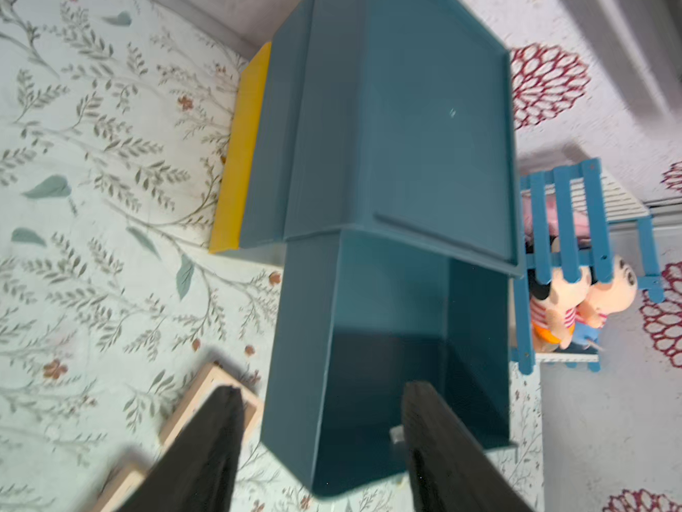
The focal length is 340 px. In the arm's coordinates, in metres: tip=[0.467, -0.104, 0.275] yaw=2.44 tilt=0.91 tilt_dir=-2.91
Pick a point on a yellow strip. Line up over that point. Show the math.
Yellow strip: pixel (234, 191)
Spot straight below the gripper: (148, 325)
Gap right in the image ≈ 0.051 m
Gap up in the image ≈ 0.111 m
Image right, in the arm's axes = (cos(yaw), sin(yaw)) = (cos(2.44), sin(2.44)) = (-0.764, 0.645)
Image up, in the arm's axes = (-sin(yaw), cos(yaw)) = (-0.645, -0.764)
Move = gap right × image right + gap up × image up = 0.051 × (-0.764, 0.645) + 0.111 × (-0.645, -0.764) = (-0.111, -0.052) m
New position = tip + move = (0.467, -0.104) + (-0.111, -0.052) = (0.356, -0.156) m
Distance to move = √((-0.111)² + (-0.052)²) = 0.123 m
Lined up already (within 0.02 m)? 0.123 ≥ 0.02, so no
